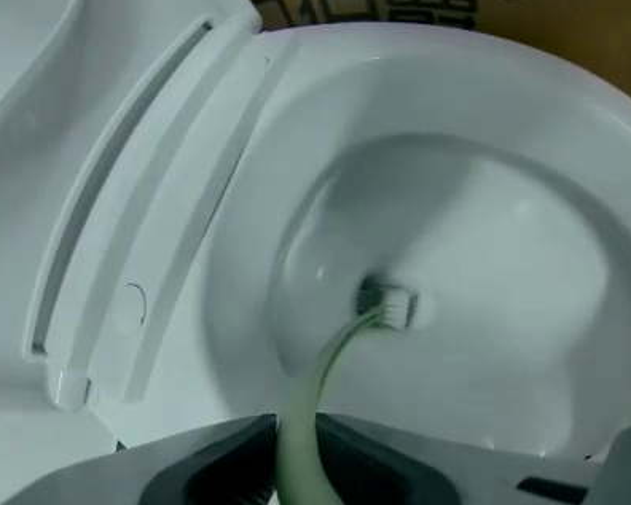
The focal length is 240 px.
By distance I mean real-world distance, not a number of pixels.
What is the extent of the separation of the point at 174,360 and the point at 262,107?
18.5 cm

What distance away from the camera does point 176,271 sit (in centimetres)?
13.1

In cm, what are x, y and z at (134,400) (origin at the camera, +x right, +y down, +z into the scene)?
(-11.2, 8.9, 10.7)

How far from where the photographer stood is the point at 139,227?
13.5 centimetres

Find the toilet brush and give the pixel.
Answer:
(301, 443)

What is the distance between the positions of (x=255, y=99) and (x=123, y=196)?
0.378 feet

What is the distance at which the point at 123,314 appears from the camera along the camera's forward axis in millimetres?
118

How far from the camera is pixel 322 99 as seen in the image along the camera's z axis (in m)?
0.182

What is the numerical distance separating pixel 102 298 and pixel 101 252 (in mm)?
30

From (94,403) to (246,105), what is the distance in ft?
0.794

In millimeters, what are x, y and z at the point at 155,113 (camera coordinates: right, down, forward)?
(-114, -108, 149)

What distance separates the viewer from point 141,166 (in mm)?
139

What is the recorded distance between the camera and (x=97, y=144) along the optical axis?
0.126 meters

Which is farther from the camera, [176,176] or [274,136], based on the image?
[274,136]

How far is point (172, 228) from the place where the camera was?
0.444ft

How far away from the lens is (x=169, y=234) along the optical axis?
0.134 metres
